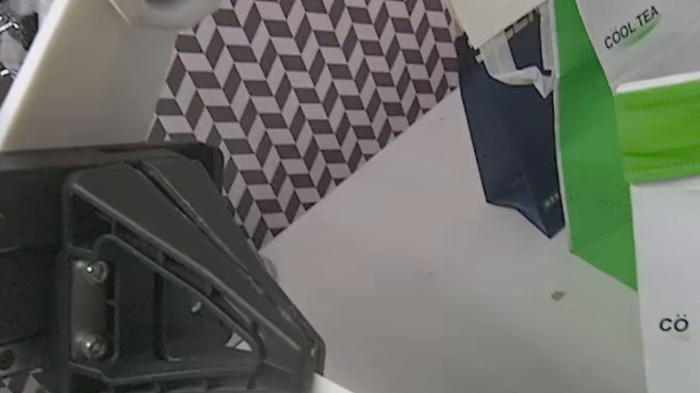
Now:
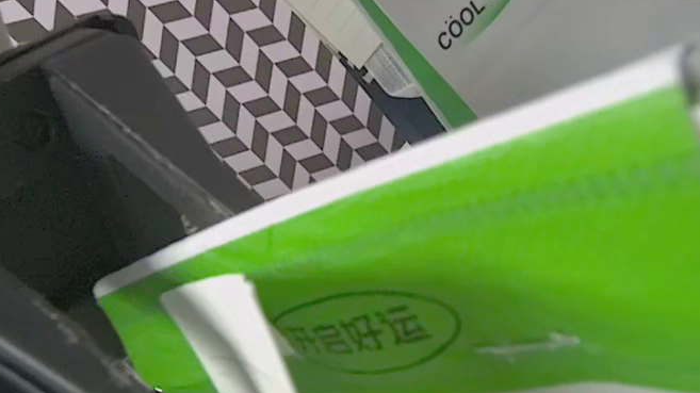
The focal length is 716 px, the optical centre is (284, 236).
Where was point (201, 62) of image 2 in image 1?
[254, 11]
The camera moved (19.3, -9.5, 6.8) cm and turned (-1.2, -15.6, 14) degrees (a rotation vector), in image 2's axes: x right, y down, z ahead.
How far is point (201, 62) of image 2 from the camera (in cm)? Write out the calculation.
Match in image 1: (254, 11)
Lens distortion: small, but non-square pixels can throw off triangulation
Estimated depth ≈ 66.6 cm
